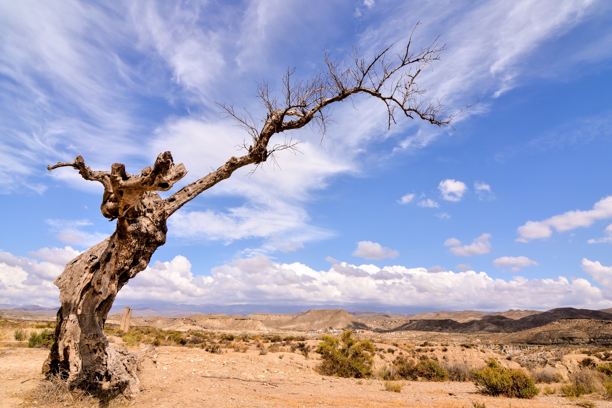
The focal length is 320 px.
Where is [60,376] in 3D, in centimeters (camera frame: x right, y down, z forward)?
(-487, 343, 639)

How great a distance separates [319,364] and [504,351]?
875 inches

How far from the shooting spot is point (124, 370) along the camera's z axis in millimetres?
6799

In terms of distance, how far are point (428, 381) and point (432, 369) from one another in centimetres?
89

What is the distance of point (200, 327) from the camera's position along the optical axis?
195 ft

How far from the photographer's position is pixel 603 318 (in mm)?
59832

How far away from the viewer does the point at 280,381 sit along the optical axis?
9491mm

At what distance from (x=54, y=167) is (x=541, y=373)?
18.4 metres

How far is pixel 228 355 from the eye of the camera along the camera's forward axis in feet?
48.7

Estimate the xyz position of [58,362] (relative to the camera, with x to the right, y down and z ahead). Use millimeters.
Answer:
(-5137, 3303, 6686)

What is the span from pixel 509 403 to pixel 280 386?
5.95m

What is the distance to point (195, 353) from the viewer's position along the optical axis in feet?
46.5

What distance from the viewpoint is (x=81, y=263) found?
655 cm

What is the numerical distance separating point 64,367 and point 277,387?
499 cm

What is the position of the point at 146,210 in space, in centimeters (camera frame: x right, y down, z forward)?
(-323, 13, 651)

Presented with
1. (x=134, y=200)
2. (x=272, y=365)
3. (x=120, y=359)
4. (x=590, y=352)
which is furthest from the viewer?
(x=590, y=352)

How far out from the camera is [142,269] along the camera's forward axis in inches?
264

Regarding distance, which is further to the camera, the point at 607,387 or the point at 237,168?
the point at 607,387

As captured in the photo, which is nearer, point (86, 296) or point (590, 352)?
point (86, 296)

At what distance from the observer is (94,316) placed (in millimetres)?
6240

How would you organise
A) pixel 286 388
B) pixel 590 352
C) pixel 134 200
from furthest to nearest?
pixel 590 352 → pixel 286 388 → pixel 134 200

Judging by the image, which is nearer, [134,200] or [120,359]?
[134,200]

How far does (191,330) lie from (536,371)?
4005 cm
